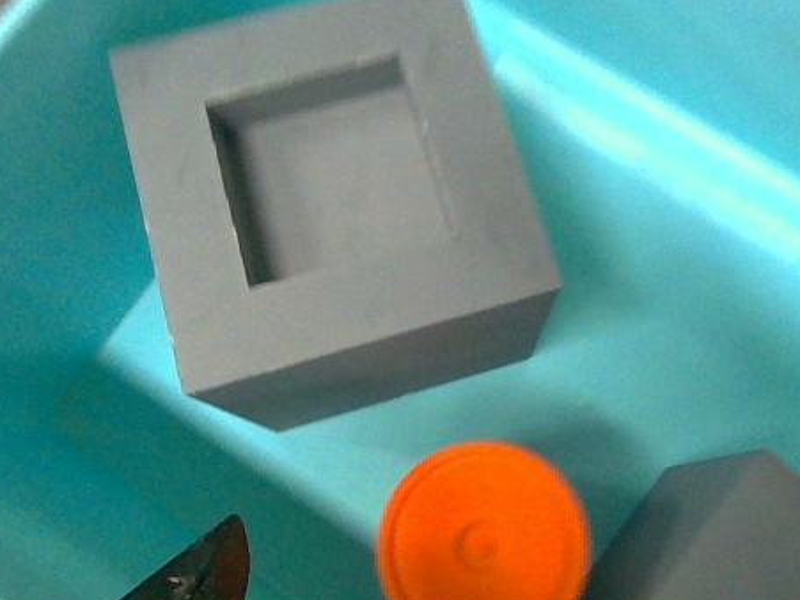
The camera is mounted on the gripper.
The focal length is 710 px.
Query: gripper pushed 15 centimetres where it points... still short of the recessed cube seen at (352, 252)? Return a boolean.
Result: False
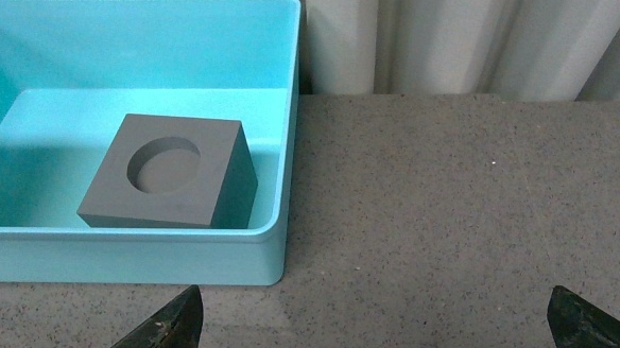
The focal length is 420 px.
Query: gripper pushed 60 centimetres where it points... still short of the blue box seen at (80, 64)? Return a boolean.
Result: False
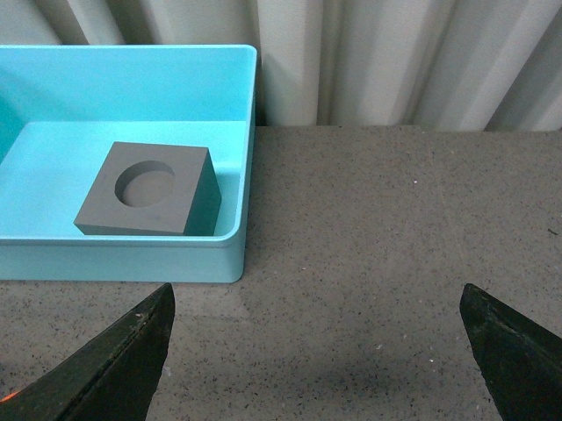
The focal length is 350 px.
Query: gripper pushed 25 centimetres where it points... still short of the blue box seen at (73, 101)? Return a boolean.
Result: True
